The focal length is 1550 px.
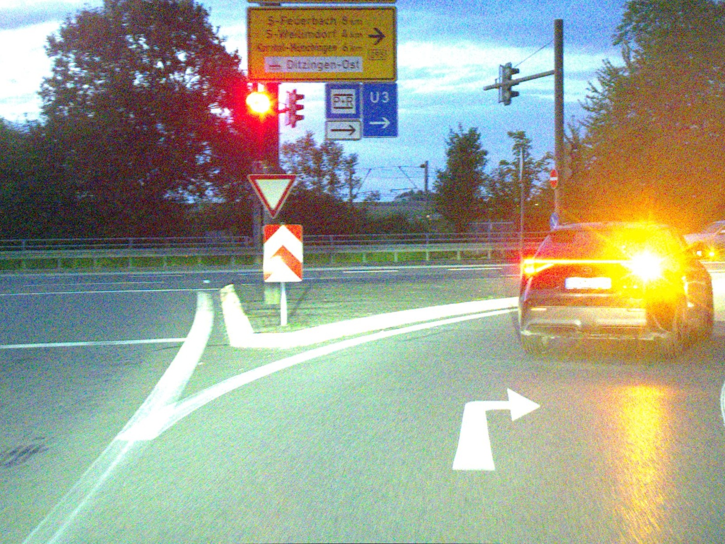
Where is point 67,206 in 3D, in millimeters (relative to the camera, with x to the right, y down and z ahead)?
(-12390, -2745, 65187)

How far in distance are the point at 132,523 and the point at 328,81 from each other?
59.8 ft

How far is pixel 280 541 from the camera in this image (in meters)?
7.83

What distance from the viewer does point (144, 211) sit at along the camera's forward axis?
2466 inches

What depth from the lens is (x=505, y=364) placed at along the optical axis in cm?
1746

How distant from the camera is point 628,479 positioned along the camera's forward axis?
979 cm

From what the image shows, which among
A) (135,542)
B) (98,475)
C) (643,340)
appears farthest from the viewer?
(643,340)

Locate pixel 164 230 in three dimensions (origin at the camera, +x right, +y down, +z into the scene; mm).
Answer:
(-8128, -1676, 63736)

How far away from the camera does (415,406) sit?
13.5 m

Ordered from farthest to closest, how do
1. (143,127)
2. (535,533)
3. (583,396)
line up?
(143,127), (583,396), (535,533)

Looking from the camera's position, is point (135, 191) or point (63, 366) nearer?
point (63, 366)

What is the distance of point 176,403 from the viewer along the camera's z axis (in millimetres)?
13818

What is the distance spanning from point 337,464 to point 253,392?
4.33m

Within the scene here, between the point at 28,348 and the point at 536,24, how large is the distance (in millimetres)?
10385

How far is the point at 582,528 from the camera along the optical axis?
8.28 meters

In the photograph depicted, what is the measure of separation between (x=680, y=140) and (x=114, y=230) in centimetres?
2472

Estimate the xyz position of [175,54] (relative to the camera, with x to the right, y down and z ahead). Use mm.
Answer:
(-7486, -8623, 61993)

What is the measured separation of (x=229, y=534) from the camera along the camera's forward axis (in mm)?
7898

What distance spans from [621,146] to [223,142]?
18.2 m

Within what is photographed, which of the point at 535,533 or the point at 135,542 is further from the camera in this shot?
the point at 535,533

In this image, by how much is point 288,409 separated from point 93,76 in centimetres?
5315

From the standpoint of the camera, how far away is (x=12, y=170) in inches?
2570

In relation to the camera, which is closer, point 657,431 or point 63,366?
point 657,431
